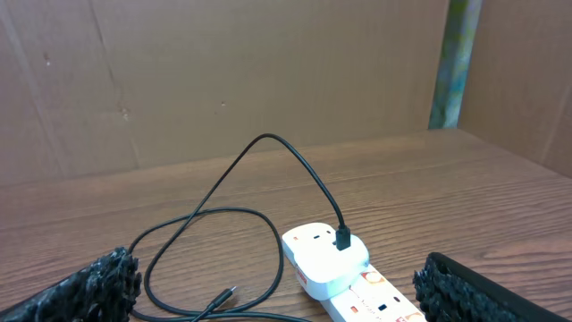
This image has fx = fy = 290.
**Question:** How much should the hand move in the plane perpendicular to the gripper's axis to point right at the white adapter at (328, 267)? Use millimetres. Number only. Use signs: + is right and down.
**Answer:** [40, 127]

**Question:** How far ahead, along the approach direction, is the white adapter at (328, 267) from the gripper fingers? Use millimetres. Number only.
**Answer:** 127

